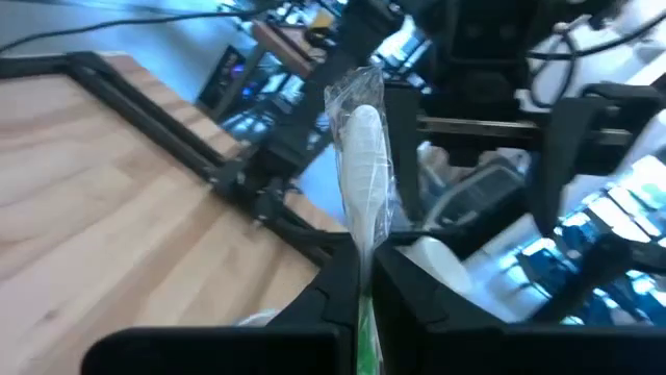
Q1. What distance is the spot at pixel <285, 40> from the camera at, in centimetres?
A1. 179.9 centimetres.

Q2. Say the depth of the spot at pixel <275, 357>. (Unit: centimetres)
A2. 3.5 centimetres.

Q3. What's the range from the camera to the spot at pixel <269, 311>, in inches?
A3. 19.7 inches.

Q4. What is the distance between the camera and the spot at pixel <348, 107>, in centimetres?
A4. 11.1 centimetres.

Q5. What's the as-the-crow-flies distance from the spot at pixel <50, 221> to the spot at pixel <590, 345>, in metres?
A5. 0.503 metres.

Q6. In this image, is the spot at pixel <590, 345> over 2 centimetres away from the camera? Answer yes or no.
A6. Yes.

